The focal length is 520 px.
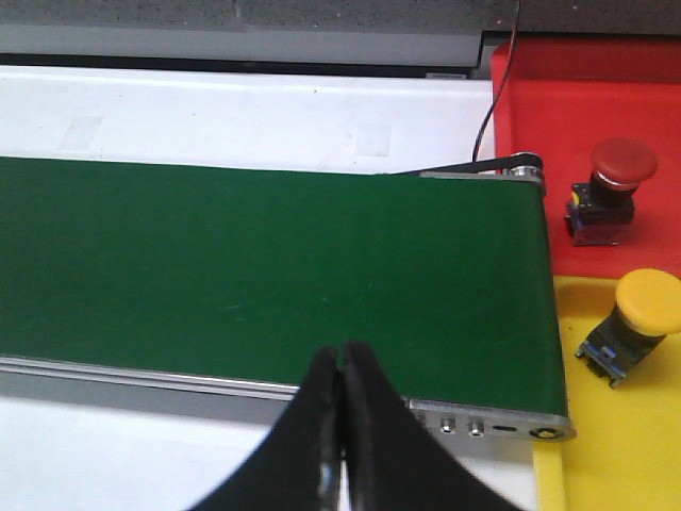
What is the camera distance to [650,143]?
0.439 meters

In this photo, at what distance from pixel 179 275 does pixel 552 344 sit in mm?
213

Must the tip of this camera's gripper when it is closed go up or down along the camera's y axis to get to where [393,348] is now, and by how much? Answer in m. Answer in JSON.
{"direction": "down", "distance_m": 0.024}

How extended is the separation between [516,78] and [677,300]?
0.944 feet

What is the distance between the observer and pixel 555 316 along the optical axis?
28.3cm

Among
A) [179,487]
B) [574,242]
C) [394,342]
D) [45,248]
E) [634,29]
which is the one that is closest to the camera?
[394,342]

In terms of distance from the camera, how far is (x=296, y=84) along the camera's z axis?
0.525 metres

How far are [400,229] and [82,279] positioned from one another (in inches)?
7.73

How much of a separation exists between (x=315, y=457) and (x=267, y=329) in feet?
0.728

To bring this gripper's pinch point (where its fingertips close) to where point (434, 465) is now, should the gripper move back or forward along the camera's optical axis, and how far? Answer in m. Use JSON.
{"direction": "back", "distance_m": 0.048}

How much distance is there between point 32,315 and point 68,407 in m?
0.077

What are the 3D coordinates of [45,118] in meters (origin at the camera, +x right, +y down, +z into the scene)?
(-0.289, -0.123, 0.524)

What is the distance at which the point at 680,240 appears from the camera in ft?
1.247

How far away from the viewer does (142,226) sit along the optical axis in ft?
1.118

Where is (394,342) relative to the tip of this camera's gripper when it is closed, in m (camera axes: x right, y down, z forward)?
(0.027, 0.021, 0.163)

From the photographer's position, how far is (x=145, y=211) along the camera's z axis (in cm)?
34.8

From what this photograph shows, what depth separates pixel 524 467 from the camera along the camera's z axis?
0.300 meters

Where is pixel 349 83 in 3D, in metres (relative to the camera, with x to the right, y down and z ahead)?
(0.012, -0.158, 0.519)

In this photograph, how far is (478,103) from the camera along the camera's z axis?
0.487 metres

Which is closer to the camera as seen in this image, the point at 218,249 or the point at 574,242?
the point at 218,249

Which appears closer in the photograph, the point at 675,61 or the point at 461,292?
the point at 461,292

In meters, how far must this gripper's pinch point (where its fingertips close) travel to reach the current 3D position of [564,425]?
0.178

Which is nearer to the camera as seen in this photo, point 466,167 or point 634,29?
point 466,167

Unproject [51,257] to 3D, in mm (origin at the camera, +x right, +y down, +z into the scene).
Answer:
(-180, 9, 333)

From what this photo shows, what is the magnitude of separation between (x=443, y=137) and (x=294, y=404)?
0.409m

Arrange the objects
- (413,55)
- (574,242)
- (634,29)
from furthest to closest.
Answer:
(413,55), (634,29), (574,242)

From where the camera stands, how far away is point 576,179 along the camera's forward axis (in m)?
0.423
